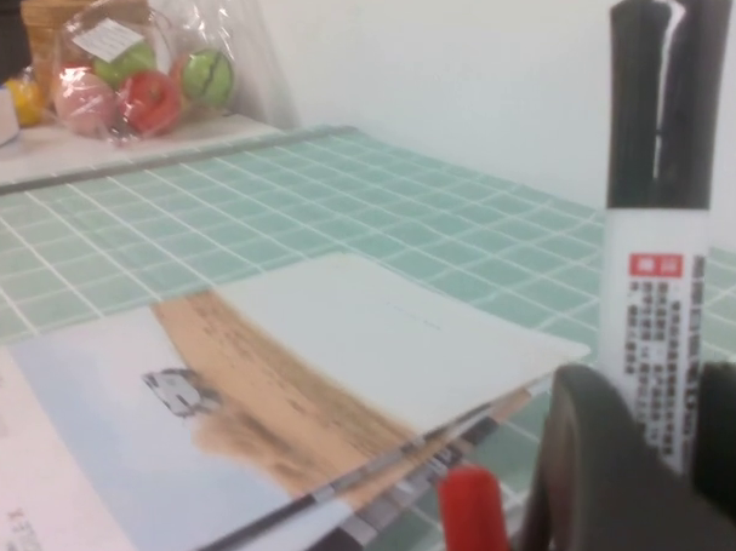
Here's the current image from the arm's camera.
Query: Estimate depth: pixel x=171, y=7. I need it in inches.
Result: 39.2in.
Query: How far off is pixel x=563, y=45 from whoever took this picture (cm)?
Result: 67.8cm.
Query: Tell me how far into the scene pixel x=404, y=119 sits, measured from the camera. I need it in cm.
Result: 86.0cm.
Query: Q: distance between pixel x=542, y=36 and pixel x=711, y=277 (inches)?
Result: 10.7in.
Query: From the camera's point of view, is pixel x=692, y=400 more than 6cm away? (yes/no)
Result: Yes.
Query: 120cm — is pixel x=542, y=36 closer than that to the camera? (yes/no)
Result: Yes.
